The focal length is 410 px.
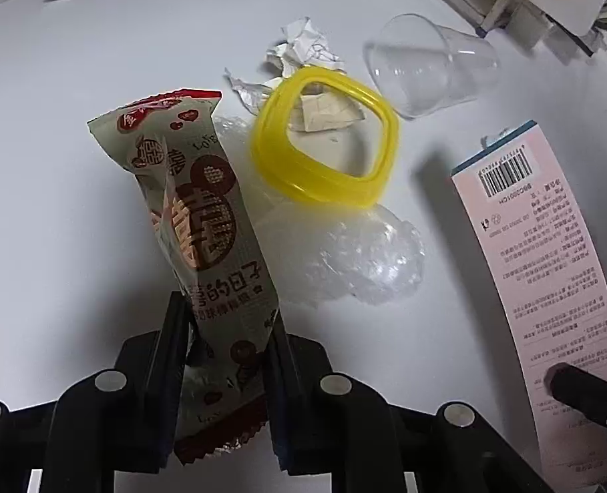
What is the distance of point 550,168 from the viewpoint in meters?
0.166

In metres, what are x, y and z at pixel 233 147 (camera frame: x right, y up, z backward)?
(-0.038, 0.055, -0.221)

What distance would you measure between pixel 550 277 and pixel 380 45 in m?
0.221

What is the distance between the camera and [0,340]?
0.147m

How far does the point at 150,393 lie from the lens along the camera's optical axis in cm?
7.6

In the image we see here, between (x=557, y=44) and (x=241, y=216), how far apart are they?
1.905 ft

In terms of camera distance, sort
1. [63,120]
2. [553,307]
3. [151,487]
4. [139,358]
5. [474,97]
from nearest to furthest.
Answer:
[139,358] < [151,487] < [553,307] < [63,120] < [474,97]

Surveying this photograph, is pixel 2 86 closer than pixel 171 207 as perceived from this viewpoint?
No

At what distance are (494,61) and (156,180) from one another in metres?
0.288

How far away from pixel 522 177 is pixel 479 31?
28.9cm

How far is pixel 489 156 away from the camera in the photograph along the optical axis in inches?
7.33

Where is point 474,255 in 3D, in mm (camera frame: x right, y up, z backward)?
(112, -8, -250)

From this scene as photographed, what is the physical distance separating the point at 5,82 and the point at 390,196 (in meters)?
0.253

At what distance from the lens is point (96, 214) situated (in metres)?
0.184

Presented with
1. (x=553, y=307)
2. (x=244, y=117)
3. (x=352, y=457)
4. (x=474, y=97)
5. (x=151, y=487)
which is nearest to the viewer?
(x=352, y=457)

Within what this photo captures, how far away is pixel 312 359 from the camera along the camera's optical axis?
0.309ft

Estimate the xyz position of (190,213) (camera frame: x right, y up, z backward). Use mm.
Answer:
(-27, 8, -97)

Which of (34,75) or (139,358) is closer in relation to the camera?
(139,358)

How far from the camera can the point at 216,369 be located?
0.325 feet

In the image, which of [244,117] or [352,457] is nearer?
[352,457]

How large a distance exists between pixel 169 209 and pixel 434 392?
0.176 meters

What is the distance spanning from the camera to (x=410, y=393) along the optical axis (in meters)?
0.203

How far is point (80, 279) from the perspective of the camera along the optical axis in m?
0.171
